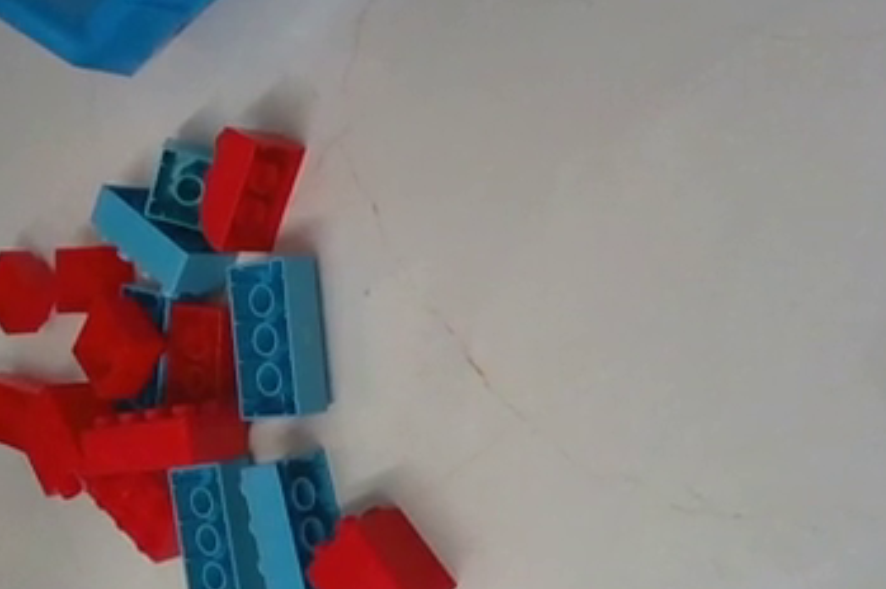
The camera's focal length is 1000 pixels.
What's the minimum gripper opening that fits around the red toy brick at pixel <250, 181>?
It measures about 3.4 centimeters.

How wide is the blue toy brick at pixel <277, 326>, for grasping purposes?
Somewhere near 3.7 centimeters.

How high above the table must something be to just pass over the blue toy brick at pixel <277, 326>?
It reaches 2.4 centimeters.

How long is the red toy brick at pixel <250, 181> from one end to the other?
5.0 centimeters.

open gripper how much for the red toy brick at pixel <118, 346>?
That'd be about 3.7 centimeters.

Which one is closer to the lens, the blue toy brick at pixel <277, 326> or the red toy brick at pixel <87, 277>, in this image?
The blue toy brick, I think.

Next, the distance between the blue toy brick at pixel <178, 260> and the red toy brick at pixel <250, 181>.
I get 4.8 centimeters.

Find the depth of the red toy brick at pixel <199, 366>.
Depth: 42.5 centimeters.

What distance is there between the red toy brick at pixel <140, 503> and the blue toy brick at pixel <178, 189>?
~14.4 centimeters

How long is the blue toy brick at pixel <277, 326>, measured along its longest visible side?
My estimate is 6.2 centimeters.

